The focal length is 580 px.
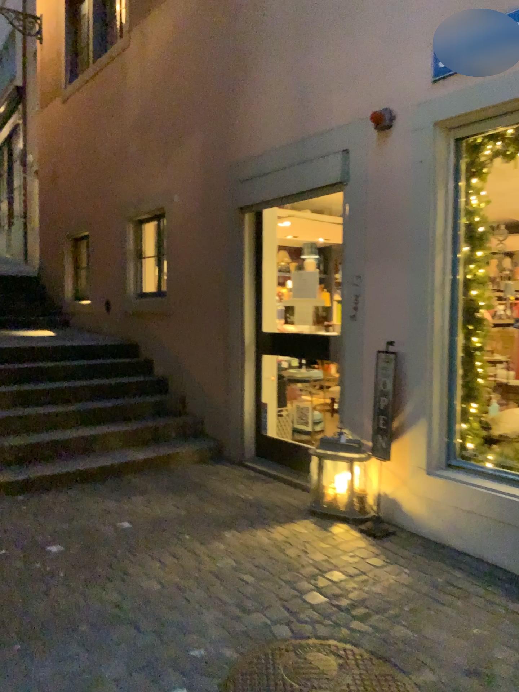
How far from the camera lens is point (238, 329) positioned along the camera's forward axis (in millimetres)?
4840

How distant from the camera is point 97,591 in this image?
2645mm

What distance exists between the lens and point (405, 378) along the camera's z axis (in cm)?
352

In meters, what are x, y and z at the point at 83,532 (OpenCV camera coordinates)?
(-1.01, 1.12, 3.34)

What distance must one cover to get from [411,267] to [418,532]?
1578 millimetres

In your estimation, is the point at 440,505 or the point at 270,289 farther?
the point at 270,289

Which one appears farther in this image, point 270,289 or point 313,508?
point 270,289

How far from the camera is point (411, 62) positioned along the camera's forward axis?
342 cm

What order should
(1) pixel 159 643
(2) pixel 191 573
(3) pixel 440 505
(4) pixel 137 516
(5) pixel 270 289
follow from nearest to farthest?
(1) pixel 159 643 < (2) pixel 191 573 < (3) pixel 440 505 < (4) pixel 137 516 < (5) pixel 270 289

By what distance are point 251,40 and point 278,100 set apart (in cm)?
68

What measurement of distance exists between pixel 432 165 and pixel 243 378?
2.32 metres

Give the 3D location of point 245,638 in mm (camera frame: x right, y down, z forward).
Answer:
(-50, 1204, 2322)

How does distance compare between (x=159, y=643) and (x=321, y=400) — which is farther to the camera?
(x=321, y=400)

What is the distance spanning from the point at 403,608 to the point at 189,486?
6.60 ft

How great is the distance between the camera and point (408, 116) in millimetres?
3449

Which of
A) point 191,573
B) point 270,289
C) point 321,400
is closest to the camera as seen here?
point 191,573

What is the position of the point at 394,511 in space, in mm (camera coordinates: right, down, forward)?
(848, 1073, 3594)

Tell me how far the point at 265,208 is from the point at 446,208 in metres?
1.57

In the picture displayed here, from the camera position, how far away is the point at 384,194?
362cm

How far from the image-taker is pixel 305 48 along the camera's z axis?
4156 mm

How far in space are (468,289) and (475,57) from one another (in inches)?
49.7

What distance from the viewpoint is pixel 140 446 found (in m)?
4.84

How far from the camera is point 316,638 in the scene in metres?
2.33
